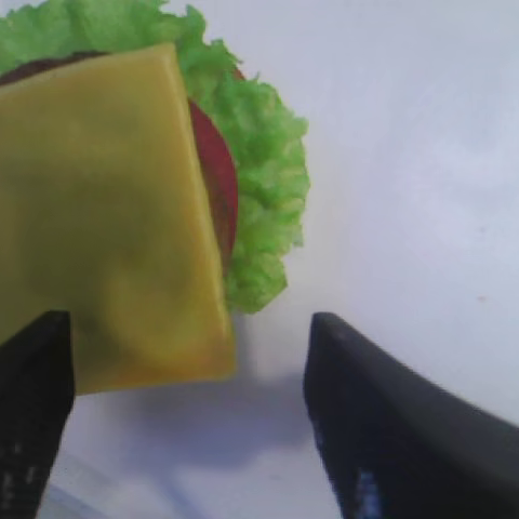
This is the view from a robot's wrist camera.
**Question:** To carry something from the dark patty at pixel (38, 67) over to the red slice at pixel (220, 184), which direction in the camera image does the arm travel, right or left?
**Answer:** right

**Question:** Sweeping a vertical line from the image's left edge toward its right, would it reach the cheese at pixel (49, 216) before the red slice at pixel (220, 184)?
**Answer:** yes

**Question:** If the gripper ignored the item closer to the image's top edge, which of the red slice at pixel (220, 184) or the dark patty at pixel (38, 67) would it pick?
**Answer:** the red slice

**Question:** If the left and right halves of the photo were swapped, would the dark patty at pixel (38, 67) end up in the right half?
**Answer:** yes

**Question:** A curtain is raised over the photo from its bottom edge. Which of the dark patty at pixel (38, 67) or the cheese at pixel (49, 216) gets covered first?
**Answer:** the cheese

